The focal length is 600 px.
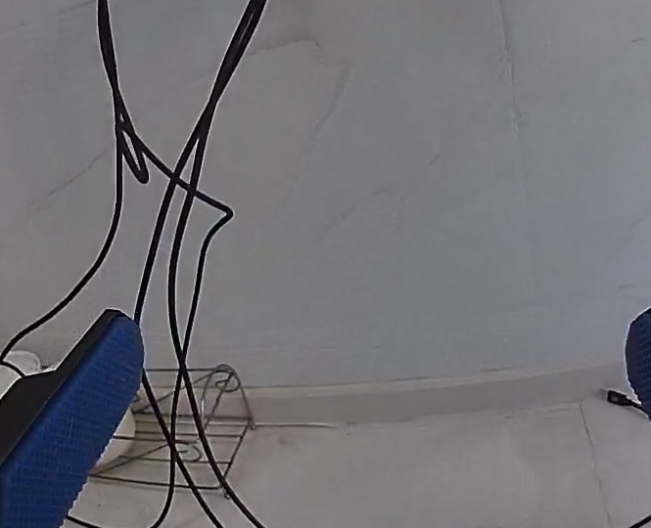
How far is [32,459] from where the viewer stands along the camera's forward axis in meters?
0.079

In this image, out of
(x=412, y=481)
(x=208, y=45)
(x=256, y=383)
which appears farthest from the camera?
(x=256, y=383)

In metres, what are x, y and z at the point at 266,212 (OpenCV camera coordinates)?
(-0.046, -0.040, 0.473)

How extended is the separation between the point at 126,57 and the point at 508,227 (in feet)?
1.070

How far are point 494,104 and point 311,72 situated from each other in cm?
13.3

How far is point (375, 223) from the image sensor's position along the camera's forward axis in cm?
45.9

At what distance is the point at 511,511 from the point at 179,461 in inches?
11.13

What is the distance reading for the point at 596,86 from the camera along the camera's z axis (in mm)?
379

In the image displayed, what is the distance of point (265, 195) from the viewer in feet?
1.532

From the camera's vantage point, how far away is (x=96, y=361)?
9.9 centimetres

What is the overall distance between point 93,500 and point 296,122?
384 millimetres

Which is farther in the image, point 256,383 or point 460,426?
point 256,383

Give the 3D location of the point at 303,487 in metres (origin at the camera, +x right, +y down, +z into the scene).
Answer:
(-0.021, 0.187, 0.477)

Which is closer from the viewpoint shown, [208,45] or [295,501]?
[208,45]

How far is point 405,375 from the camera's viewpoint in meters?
0.520

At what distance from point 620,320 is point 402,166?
226 millimetres

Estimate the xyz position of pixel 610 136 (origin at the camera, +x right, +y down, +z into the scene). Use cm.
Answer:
(20.5, -8.7, 39.3)

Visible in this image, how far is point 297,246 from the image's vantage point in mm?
482

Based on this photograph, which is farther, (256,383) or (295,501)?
(256,383)

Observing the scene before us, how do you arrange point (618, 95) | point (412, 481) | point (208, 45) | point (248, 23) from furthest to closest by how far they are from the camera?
point (412, 481)
point (208, 45)
point (618, 95)
point (248, 23)

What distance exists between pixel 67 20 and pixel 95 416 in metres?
0.440

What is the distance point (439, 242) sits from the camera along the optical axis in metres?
0.457

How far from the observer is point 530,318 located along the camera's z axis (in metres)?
0.472
